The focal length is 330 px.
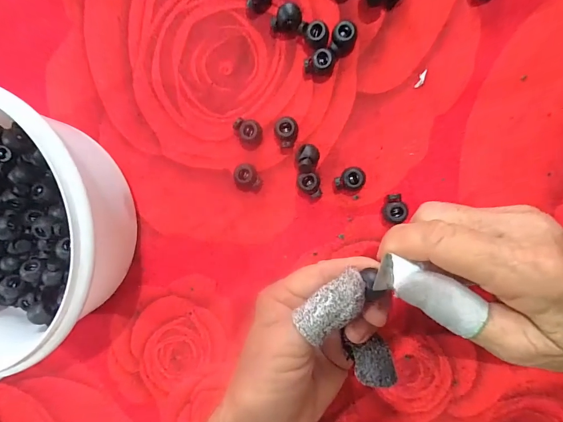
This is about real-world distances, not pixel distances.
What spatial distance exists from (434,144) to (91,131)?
23.5 centimetres

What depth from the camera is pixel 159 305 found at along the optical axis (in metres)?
0.244

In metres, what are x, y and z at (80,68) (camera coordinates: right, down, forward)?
(-0.142, -0.101, 0.234)

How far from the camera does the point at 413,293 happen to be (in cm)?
15.8

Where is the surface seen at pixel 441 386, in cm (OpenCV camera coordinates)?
(10.7, 11.8, 21.7)

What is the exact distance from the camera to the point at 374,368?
6.66 inches

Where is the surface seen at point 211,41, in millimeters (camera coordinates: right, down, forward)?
(-47, -113, 224)

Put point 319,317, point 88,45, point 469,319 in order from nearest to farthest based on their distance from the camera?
point 469,319 < point 319,317 < point 88,45

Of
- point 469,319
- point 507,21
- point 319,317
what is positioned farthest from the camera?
point 507,21

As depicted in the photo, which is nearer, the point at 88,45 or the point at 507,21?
the point at 507,21

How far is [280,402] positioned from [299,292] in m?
0.059

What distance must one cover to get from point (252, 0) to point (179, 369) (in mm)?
261

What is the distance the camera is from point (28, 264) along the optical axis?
220mm

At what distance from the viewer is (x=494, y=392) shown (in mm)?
206

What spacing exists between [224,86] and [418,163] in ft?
0.454

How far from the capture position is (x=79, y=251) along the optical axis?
6.57 inches

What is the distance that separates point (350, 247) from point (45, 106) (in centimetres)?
24.2

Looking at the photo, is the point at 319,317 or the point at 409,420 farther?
the point at 409,420

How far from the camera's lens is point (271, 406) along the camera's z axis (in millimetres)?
170

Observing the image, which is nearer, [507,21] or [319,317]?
[319,317]

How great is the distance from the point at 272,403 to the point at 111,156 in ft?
0.630

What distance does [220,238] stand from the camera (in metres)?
0.234

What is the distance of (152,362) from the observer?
0.245 m
